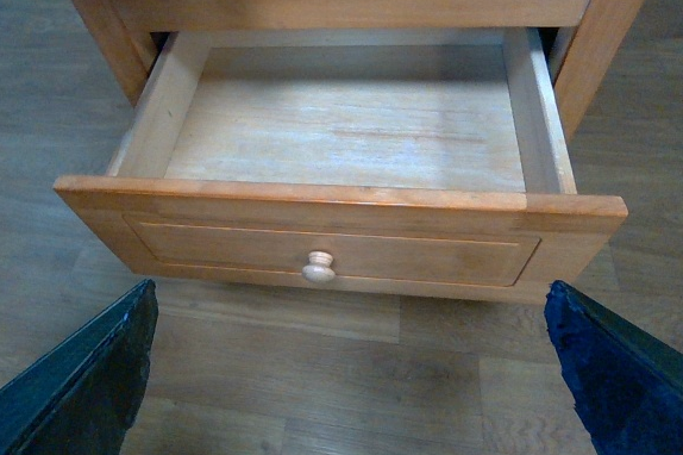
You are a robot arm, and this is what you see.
| the round knob at pixel (317, 272) along-axis offset from the jaw tips | 18.6 centimetres |
| the drawer at pixel (399, 155) from gripper fingertips | 35.2 centimetres |
